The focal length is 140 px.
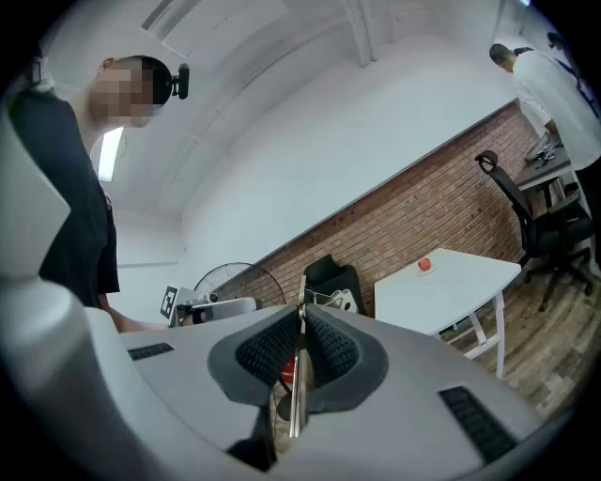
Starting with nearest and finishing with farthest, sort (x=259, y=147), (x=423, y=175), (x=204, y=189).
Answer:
(x=423, y=175), (x=259, y=147), (x=204, y=189)

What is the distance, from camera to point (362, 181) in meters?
1.05

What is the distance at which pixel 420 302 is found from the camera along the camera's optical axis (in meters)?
0.51

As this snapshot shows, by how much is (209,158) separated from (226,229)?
118.8 centimetres

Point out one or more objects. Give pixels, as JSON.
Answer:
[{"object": "thin metal utensil", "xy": [298, 400]}]

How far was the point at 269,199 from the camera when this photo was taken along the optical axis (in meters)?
1.43

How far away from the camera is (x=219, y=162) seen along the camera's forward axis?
183.1 cm

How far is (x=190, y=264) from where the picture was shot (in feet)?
7.44

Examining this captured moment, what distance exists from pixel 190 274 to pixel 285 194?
2412mm

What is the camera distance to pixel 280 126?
4.474 ft

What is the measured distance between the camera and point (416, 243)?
98.1cm

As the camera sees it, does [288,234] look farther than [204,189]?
No

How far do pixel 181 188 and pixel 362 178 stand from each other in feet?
9.22

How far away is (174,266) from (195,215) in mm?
1030

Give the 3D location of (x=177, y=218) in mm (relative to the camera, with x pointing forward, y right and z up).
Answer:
(2423, -2647, 444)

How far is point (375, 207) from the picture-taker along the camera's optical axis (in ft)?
3.70

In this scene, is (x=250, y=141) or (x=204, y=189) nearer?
(x=250, y=141)

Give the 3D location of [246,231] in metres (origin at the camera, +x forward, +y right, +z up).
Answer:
(1.574, -0.642, 0.090)
